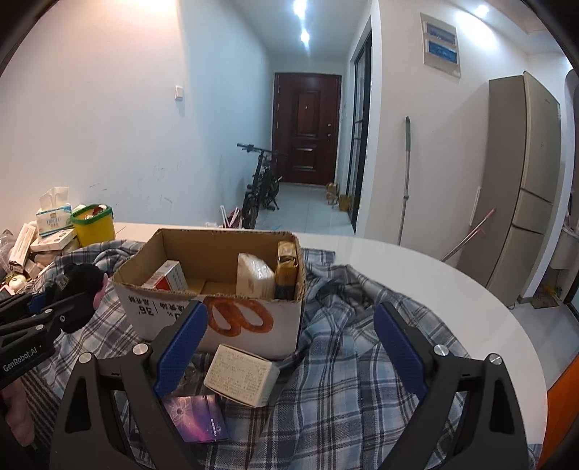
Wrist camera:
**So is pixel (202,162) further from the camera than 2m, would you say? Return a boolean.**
false

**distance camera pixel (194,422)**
approx. 0.134m

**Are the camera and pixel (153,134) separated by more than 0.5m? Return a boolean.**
true

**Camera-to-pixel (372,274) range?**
approx. 0.400m

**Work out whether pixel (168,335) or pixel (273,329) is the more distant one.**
pixel (273,329)

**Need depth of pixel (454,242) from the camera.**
approx. 1.465m

